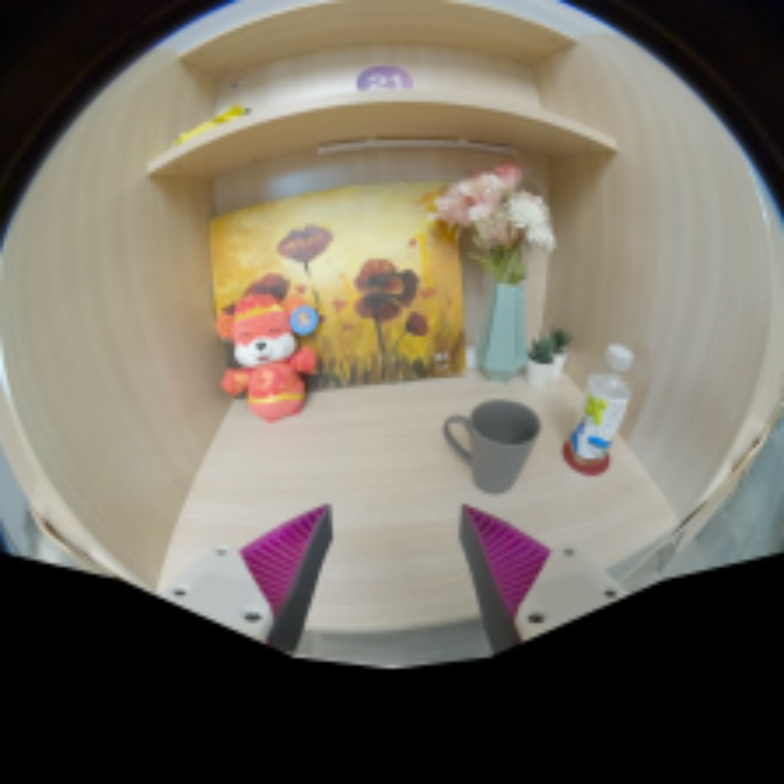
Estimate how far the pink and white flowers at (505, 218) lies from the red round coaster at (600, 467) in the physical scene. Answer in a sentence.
A string stretched from the red round coaster at (600, 467) to the pink and white flowers at (505, 218) would measure 42.1 cm.

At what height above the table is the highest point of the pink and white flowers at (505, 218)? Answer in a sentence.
The top of the pink and white flowers at (505, 218) is 40.0 cm above the table.

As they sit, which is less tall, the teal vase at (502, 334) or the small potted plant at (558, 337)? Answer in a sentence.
The one that's less tall is the small potted plant.

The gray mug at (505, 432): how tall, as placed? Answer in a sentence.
As it sits, the gray mug at (505, 432) is 10.5 cm tall.

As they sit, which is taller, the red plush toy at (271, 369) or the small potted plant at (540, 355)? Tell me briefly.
The one that's taller is the red plush toy.

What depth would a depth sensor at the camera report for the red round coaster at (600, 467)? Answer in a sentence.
The camera's distance to the red round coaster at (600, 467) comes out to 37.9 cm.

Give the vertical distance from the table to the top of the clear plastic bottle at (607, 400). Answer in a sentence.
Measured up from the table, the highest point of the clear plastic bottle at (607, 400) is at 18.2 cm.

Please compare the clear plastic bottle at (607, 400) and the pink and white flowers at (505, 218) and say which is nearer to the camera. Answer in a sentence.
Of the clear plastic bottle at (607, 400) and the pink and white flowers at (505, 218), the lower depth value goes to the clear plastic bottle.

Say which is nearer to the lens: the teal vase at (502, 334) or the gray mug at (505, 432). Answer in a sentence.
Comparing the teal vase at (502, 334) and the gray mug at (505, 432), the smaller distance from the camera belongs to the gray mug.

